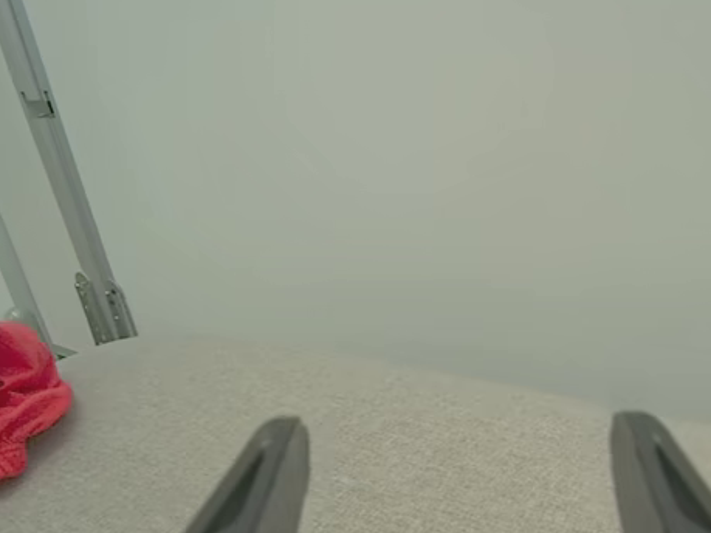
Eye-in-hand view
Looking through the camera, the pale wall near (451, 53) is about 71.5 centimetres away.
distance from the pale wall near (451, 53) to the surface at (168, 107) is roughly 40.3 centimetres
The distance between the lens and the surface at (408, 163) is 78.5 centimetres.
